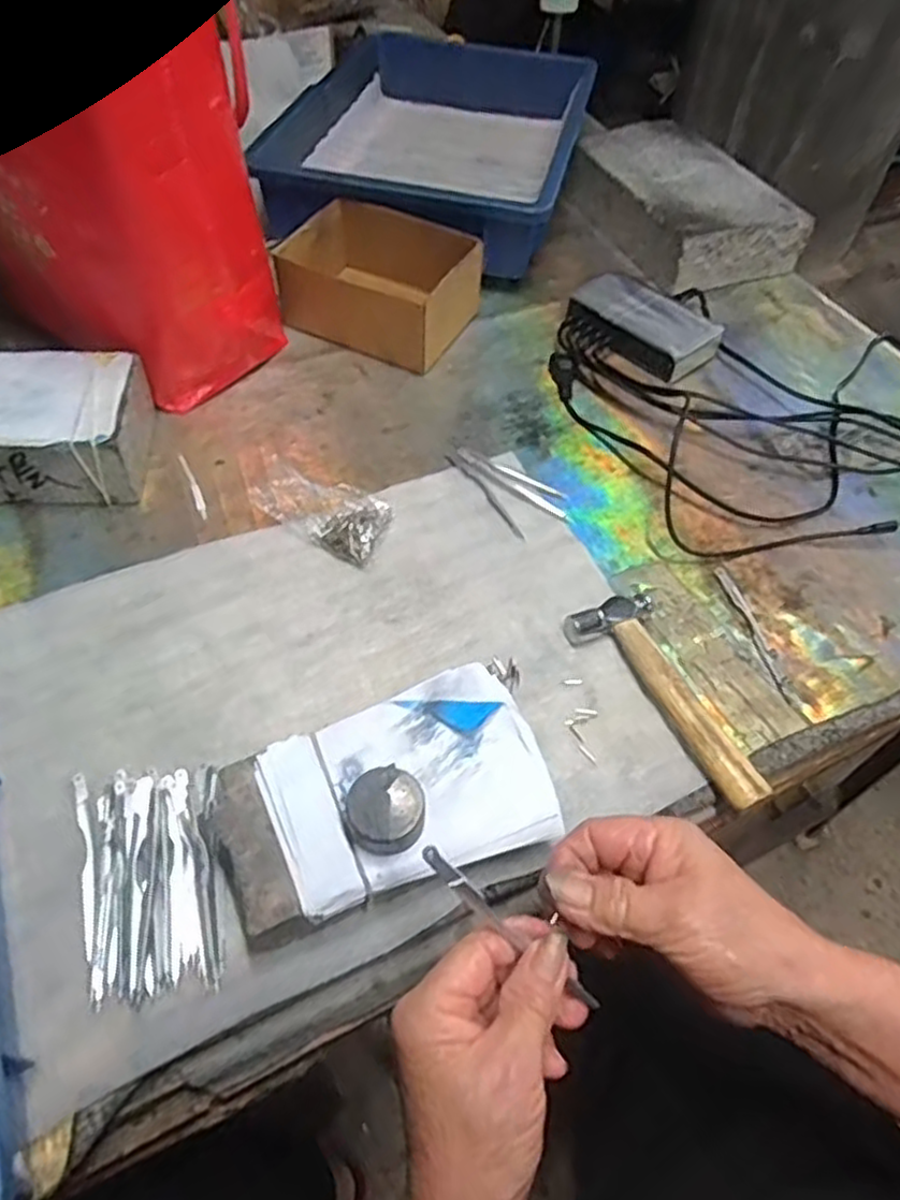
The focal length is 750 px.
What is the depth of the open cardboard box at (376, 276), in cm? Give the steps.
Edges: (275, 246), (473, 319)
Physical size ≈ 19.0 cm
Size in pixels = sqrt((473 - 275)^2 + (319 - 246)^2) = 211 px
Distance = focal length * physical size / size in pixels = 750 * 19.0 / 211 = 67.5 cm
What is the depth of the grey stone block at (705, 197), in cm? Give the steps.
Edges: (589, 132), (786, 274)
Physical size ≈ 26.3 cm
Size in pixels = sqrt((786 - 589)^2 + (274 - 132)^2) = 243 px
Distance = focal length * physical size / size in pixels = 750 * 26.3 / 243 = 81.2 cm
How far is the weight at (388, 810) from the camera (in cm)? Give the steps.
Edges: (385, 766), (384, 856)
Physical size ≈ 4.5 cm
Size in pixels = sqrt((385 - 384)^2 + (856 - 766)^2) = 90 px
Distance = focal length * physical size / size in pixels = 750 * 4.5 / 90 = 37.5 cm
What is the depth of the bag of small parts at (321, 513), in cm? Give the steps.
Edges: (255, 483), (377, 548)
Physical size ≈ 9.9 cm
Size in pixels = sqrt((377 - 255)^2 + (548 - 483)^2) = 138 px
Distance = focal length * physical size / size in pixels = 750 * 9.9 / 138 = 53.8 cm
